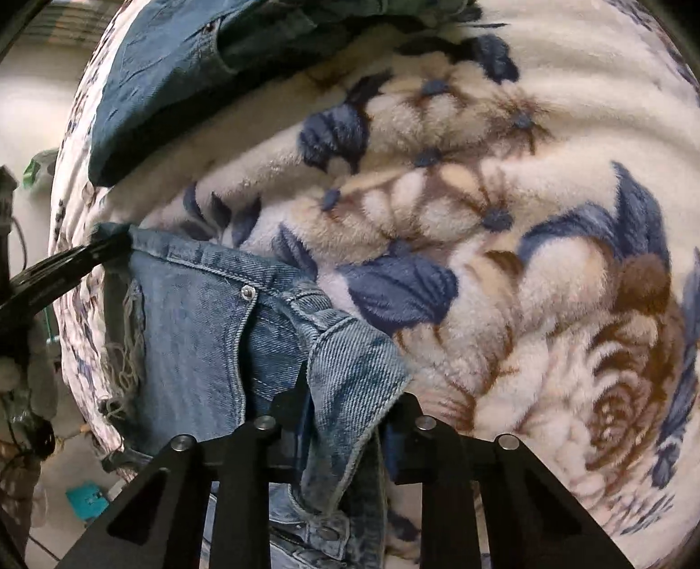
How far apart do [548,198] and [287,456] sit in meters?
0.146

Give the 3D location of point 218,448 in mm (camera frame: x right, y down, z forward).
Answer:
(-39, 49, 66)

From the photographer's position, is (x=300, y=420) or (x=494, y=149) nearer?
(x=300, y=420)

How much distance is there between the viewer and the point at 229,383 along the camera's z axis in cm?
13.4

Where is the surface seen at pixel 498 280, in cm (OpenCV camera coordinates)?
(6.7, -0.2, 11.3)

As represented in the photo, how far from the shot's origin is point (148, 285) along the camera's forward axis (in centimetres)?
15.8

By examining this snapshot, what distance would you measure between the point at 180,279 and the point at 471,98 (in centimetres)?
18.8

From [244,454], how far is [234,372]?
7.9 cm

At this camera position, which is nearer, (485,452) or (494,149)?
(485,452)

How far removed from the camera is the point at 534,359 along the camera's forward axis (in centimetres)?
11.2

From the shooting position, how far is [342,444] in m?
0.081

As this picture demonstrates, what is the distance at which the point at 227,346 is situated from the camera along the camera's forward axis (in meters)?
0.134

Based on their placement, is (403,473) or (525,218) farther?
(525,218)

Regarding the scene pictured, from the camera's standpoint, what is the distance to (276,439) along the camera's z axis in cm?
7.1

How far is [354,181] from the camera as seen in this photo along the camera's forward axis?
0.130 m

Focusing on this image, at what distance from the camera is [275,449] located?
6.8 cm

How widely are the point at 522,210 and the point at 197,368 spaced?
0.635 ft

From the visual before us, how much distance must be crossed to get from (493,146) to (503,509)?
14.2 cm

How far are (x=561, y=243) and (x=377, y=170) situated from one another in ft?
0.315

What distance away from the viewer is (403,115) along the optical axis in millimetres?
116

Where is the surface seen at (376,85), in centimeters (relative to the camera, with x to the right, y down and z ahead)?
(1.4, -10.5, 11.9)
